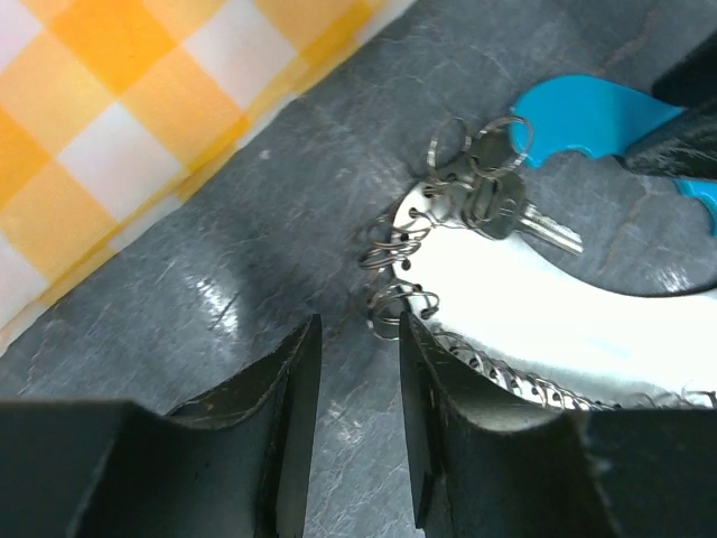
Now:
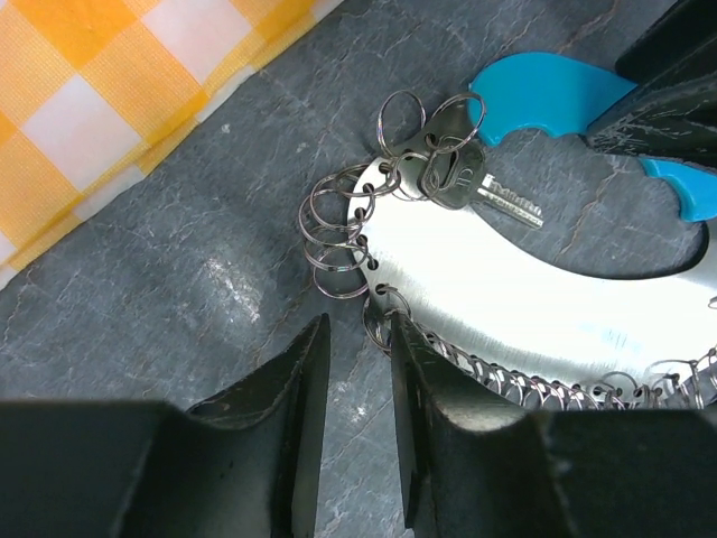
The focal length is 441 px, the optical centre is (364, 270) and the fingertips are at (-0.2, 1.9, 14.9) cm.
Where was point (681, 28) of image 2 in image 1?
out of view
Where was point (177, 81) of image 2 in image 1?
[218, 107]
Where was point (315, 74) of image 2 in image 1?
[356, 99]
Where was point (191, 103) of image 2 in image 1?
[231, 130]
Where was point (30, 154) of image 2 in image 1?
[66, 183]
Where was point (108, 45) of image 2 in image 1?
[148, 71]
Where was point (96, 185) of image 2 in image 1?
[134, 215]
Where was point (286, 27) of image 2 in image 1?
[330, 52]
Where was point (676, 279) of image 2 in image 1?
[704, 297]
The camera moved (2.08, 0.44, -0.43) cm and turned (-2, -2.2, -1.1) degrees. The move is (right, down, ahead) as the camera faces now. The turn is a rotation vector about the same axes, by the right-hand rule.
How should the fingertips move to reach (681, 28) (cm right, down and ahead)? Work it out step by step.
Match in image 1: out of view, so can't triangulate
Depth by eye ~ 12.9 cm
Right of the camera ~ 9.4 cm
Down from the camera ~ -7.2 cm
From the fingertips = (right, down, depth) - fingertips = (9.4, -7.2, 12.9) - (-0.2, 1.9, 14.9) = (9.6, -9.1, -2.0) cm
Is that point where the fingertips would close? no
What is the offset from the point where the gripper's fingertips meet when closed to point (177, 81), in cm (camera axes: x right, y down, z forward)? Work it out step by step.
Match in image 1: (218, 107)
Lens distortion: small
Corrected for the turn = (218, 107) rotated by (2, 2.2, 1.1) degrees = (238, 89)
Parallax in x = 238 - 177 = 61 px
Pixels from centre = 238 - 364 = -126 px
Depth = (focal length * move right - pixels from centre * move ahead) / parallax = (441 * 2.08 - (-126) * (-0.43)) / 61 = (917.28 - 54.18) / 61 = 863.1 / 61 = 14.1 cm
Right of the camera = (x - centre x) * depth / focal length = (177 - 364) * 14.1 / 441 = -6.0 cm
Down from the camera = (y - centre y) * depth / focal length = (81 - 270) * 14.1 / 441 = -6.0 cm
From the fingertips = (right, down, depth) - fingertips = (-6.0, -6.0, 14.1) - (-0.2, 1.9, 14.9) = (-5.8, -7.9, -0.8) cm
Is that point where the fingertips would close? no
